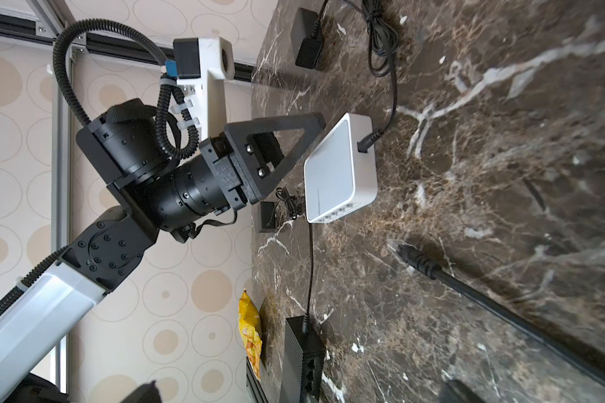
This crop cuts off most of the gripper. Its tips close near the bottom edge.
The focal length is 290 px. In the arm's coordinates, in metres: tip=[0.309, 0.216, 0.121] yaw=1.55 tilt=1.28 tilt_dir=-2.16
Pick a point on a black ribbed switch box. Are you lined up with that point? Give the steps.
Black ribbed switch box: at (302, 364)
Where the gripper would land if lowered straight down: (522, 356)
Error right in the picture ≈ -0.217 m
Error up in the picture ≈ -0.071 m
Picture right, in the arm's axes = (cos(yaw), sin(yaw)) = (cos(1.55), sin(1.55)) = (0.021, 1.000)
Picture up, in the arm's axes = (-sin(yaw), cos(yaw)) = (-1.000, 0.021)
Move = error right × picture right + error up × picture up = -0.217 × (0.021, 1.000) + (-0.071) × (-1.000, 0.021) = (0.066, -0.218) m
New position = tip + move = (0.309, 0.216) + (0.066, -0.218) = (0.375, -0.002) m
Length of the move = √(0.066² + (-0.218)²) = 0.228 m
Lined up (within 0.02 m)? 0.228 ≥ 0.02, so no
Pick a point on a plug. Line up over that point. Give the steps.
Plug: at (305, 38)
Where the gripper would land if lowered straight down: (522, 356)
Error right in the picture ≈ -0.191 m
Error up in the picture ≈ 0.270 m
Picture right, in the arm's axes = (cos(yaw), sin(yaw)) = (cos(1.55), sin(1.55)) = (0.021, 1.000)
Picture up, in the arm's axes = (-sin(yaw), cos(yaw)) = (-1.000, 0.021)
Move = error right × picture right + error up × picture up = -0.191 × (0.021, 1.000) + 0.270 × (-1.000, 0.021) = (-0.274, -0.185) m
New position = tip + move = (0.309, 0.216) + (-0.274, -0.185) = (0.035, 0.031) m
Length of the move = √((-0.274)² + (-0.185)²) = 0.331 m
Lined up before moving (within 0.02 m)? 0.331 ≥ 0.02, so no
